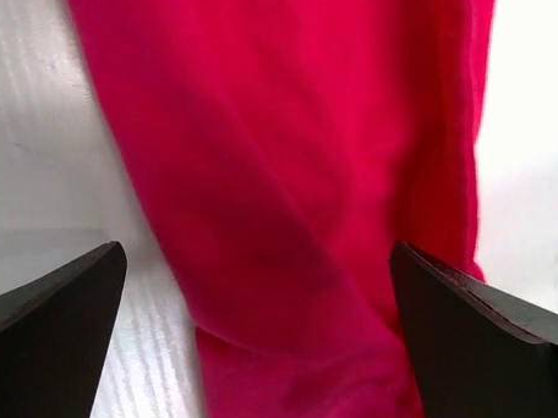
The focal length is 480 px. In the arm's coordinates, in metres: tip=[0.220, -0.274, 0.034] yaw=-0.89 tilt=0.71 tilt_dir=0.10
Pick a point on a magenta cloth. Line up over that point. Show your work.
Magenta cloth: pixel (284, 47)
Where the gripper would land: (232, 246)
Gap right in the image ≈ 0.023 m
Gap up in the image ≈ 0.061 m
Image right, in the arm's axes = (cos(yaw), sin(yaw)) = (cos(-0.89), sin(-0.89)) = (0.629, -0.777)
Image up, in the arm's axes = (-sin(yaw), cos(yaw)) = (0.777, 0.629)
Move = gap right × image right + gap up × image up = 0.023 × (0.629, -0.777) + 0.061 × (0.777, 0.629) = (0.062, 0.020) m
Goal = tip + move = (0.220, -0.274) + (0.062, 0.020) = (0.282, -0.254) m
Length of the move = √(0.062² + 0.020²) = 0.065 m
Already lined up (within 0.02 m)? 0.065 ≥ 0.02, so no
